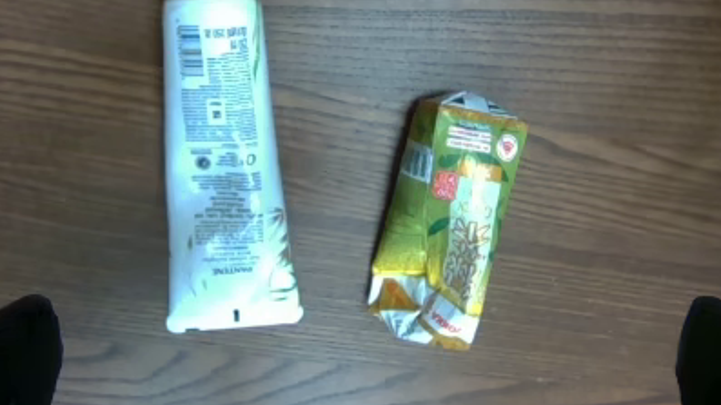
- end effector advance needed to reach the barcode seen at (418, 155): 8.4 inches
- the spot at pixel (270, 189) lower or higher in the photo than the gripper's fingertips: Higher
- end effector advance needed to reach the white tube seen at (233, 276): 7.2 inches
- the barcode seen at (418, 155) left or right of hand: Right
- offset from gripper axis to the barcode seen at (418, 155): 1.3 inches right / 3.4 inches down
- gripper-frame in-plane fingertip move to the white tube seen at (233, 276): 2.7 inches left / 5.8 inches down
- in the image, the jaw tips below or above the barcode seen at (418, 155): Below
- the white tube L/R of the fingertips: Left
